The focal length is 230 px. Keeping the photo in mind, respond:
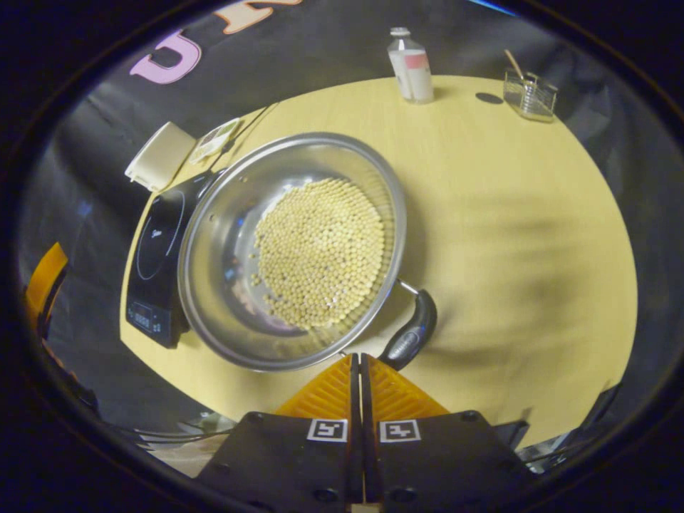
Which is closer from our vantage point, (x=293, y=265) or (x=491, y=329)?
(x=491, y=329)

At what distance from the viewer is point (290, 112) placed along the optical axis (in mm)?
426

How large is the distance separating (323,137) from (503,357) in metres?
0.323

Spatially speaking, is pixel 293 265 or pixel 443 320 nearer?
pixel 443 320

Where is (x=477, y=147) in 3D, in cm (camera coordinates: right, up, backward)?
(18.4, 17.6, -24.4)

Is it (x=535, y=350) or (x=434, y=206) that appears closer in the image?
(x=535, y=350)

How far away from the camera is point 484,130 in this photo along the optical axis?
0.250m

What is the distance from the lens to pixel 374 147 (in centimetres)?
29.8

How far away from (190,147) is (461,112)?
0.770 metres

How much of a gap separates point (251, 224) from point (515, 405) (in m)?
0.414

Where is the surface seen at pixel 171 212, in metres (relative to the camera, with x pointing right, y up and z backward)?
(-0.342, 0.100, -0.356)

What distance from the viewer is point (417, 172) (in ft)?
0.853

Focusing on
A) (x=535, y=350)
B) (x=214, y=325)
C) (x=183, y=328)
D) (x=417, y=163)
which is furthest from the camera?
(x=183, y=328)

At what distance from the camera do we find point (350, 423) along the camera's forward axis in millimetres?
61

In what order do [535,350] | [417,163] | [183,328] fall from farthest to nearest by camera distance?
[183,328] > [417,163] > [535,350]

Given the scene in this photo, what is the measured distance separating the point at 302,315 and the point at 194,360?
0.257m

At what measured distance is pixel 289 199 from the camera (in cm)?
29.7

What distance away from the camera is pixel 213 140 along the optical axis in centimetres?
48.8

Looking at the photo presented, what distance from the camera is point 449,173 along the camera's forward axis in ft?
0.804

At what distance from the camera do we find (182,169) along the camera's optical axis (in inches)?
21.00

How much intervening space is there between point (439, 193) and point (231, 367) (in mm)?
383

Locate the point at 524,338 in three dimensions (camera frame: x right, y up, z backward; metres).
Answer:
(0.178, -0.091, -0.159)

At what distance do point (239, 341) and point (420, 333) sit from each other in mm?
188
